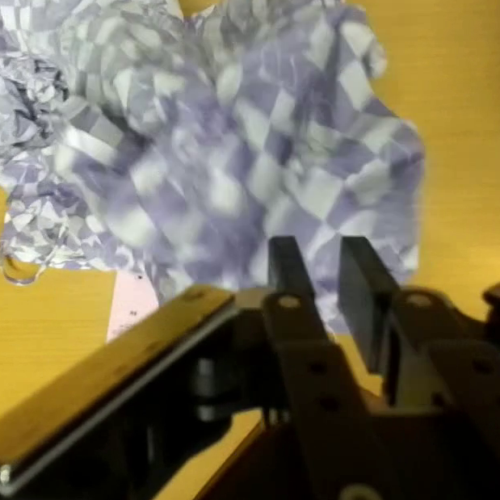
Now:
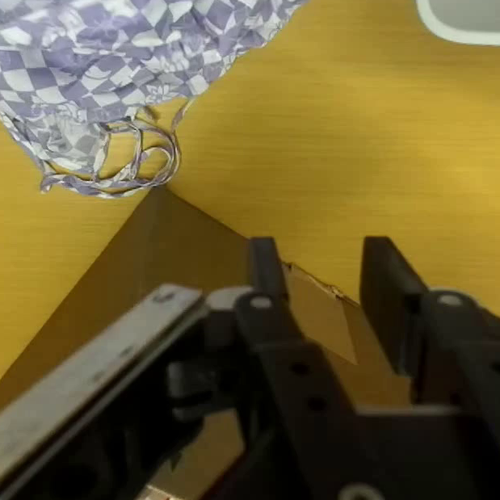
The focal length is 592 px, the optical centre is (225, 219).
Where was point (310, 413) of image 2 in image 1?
on the gripper
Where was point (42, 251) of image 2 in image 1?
hidden
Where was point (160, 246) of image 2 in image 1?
hidden
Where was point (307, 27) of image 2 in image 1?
[454, 217]
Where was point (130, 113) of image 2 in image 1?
hidden
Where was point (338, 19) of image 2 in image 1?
[482, 210]
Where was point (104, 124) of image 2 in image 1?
hidden
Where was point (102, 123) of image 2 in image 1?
hidden
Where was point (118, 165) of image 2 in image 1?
hidden
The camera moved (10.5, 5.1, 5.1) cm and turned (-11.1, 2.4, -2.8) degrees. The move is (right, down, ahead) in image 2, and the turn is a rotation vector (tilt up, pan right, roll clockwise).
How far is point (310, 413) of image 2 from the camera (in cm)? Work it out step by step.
Match in image 1: it moves with the camera, so can't triangulate
Depth ~ 8.6 cm
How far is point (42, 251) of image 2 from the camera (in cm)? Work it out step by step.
Match in image 1: hidden, so can't triangulate
Depth ~ 52.0 cm
